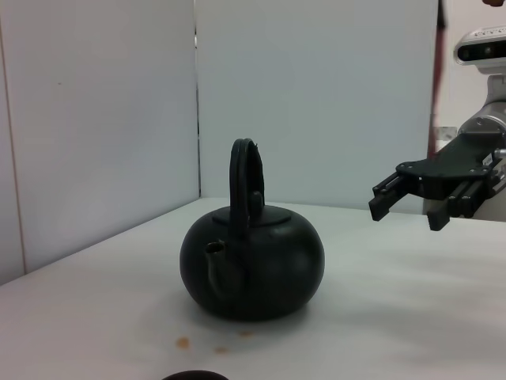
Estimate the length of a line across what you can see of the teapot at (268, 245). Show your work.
Real size: about 11.9 cm
Endpoints: (206, 213), (322, 274)
Size in the image = sqrt((322 - 206)^2 + (274 - 213)^2) = 131 px
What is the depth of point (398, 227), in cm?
70.3
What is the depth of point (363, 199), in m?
0.82
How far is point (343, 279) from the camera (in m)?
0.52
